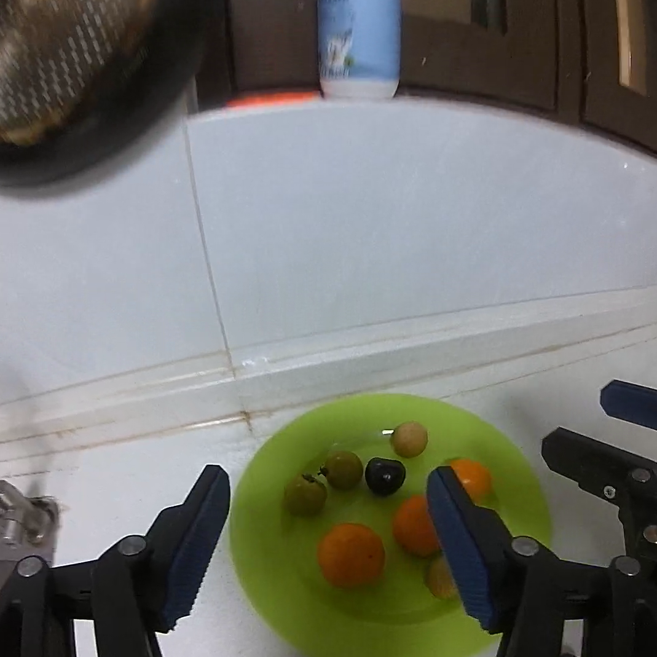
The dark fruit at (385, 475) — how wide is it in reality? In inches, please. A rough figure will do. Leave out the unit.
1

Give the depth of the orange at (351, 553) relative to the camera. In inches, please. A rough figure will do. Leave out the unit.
8

